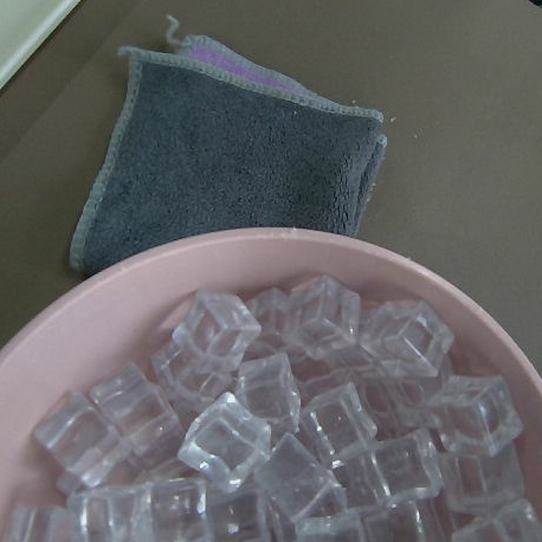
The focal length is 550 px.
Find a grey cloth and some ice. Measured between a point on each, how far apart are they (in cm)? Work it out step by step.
Grey cloth: at (215, 149), depth ≈ 26.9 cm
Ice: at (226, 444), depth ≈ 20.3 cm
Difference in the image plane ≈ 12.6 cm
Depth difference = 26.9 - 20.3 = 6.6 cm
Distance = √(difference in the image plane² + depth difference²) = √(12.6² + 6.6²) = 14.2 cm
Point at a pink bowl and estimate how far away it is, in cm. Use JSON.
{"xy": [102, 326], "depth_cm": 18.0}
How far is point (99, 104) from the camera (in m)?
0.272
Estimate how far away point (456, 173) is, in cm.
30.4
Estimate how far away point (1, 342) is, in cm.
24.4
